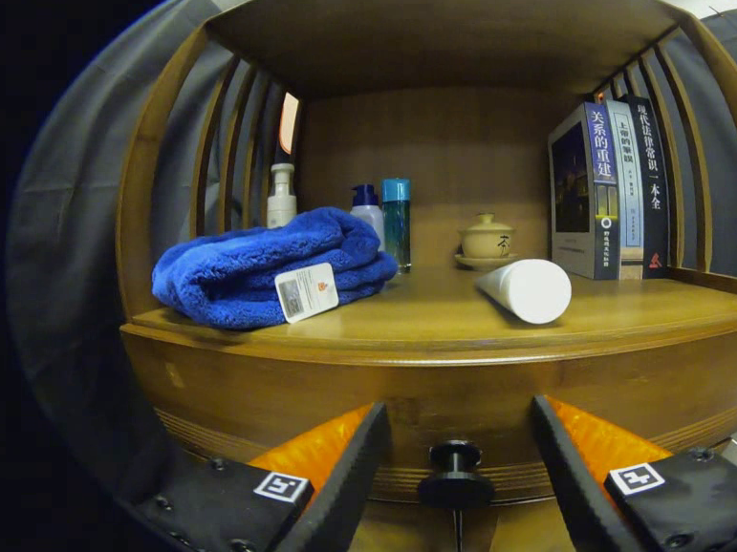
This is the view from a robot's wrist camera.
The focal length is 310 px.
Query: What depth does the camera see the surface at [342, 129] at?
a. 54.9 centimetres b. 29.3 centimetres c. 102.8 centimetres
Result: a
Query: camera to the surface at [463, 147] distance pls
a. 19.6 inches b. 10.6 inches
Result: a
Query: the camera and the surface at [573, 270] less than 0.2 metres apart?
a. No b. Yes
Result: a
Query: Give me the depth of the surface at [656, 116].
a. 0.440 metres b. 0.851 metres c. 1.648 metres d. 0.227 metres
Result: d
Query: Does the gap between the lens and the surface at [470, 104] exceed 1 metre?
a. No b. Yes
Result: a
